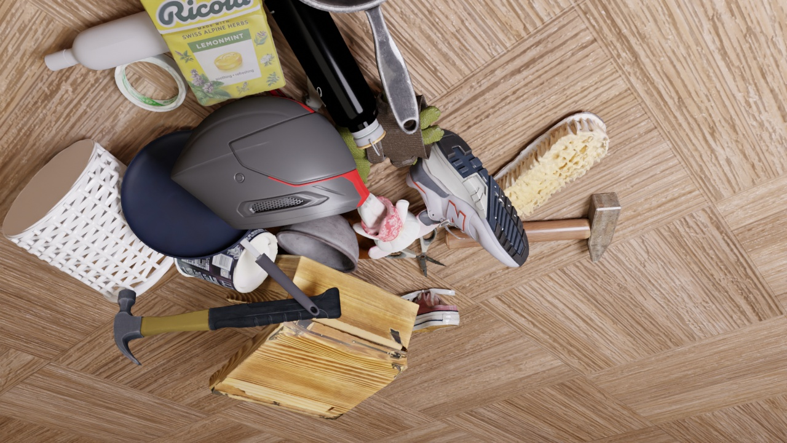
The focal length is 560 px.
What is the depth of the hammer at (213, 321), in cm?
84.1
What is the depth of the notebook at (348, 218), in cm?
102.7
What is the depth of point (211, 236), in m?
0.827
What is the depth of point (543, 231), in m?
1.008
